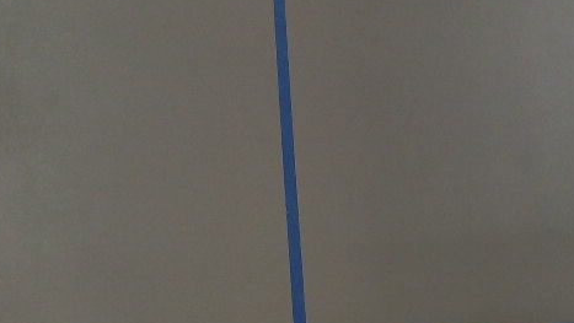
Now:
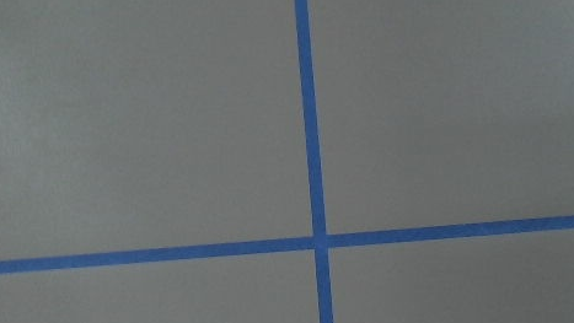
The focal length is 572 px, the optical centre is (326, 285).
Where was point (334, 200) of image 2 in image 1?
[315, 309]
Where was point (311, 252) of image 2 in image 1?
out of view
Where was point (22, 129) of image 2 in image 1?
[17, 237]
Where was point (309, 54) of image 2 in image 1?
[292, 172]
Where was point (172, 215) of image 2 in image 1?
[159, 322]
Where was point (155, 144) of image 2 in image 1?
[145, 253]
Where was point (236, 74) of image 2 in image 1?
[224, 189]
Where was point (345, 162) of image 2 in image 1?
[326, 273]
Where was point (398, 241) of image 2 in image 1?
out of view
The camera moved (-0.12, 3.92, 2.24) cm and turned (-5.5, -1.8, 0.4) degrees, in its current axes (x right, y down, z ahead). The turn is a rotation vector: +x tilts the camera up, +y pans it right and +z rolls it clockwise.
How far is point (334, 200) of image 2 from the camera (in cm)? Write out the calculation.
Same point in image 1: (315, 309)
Lens distortion: small
With the camera's turn undone = (315, 309) rotated by (5.5, 1.8, -0.4) degrees = (333, 254)
Parallax in y = 254 - 200 = 54 px
Pixels from centre = 254 - 285 = -31 px
Depth = (focal length * move down - pixels from centre * move ahead) / parallax = (572 * 3.92 - (-31) * 2.24) / 54 = (2242.24 - (-69.44)) / 54 = 2311.68 / 54 = 42.8 cm
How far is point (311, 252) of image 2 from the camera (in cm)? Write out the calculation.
Same point in image 1: out of view, so can't triangulate
Depth: about 42.2 cm
